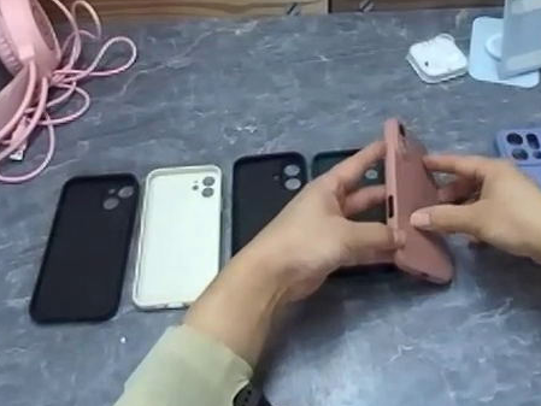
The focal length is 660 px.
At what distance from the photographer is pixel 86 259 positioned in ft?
2.027

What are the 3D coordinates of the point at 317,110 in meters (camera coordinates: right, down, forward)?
(0.052, -0.101, 0.714)

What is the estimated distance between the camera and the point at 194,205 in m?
0.649

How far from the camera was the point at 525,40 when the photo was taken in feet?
2.282

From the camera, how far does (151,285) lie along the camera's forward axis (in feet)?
1.976

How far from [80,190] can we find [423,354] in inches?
14.09

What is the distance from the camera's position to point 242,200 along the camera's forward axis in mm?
649

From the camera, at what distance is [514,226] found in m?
0.502

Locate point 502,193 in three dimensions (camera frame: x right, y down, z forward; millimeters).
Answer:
(189, -7, 521)

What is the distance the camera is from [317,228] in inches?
19.92

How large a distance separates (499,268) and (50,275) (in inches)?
15.72

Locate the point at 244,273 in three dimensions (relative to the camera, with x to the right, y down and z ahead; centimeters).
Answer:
(-1.8, 5.0, 48.7)

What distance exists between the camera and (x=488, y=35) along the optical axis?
2.521 feet

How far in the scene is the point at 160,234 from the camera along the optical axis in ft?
2.074
